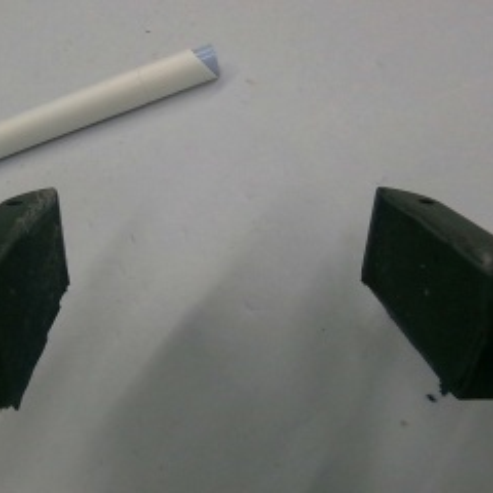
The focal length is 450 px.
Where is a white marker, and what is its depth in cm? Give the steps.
Pixel: (187, 68)
Endpoints: (34, 109), (45, 140)
Size in the image = √((45 - 34)² + (140 - 109)²) = 33 px
Physical size ≈ 1.2 cm
Depth = focal length · physical size / size in the image = 450 · 1.2 / 33 = 16.4 cm
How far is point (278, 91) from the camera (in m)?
0.152
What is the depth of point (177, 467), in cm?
10.4
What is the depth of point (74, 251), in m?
0.143
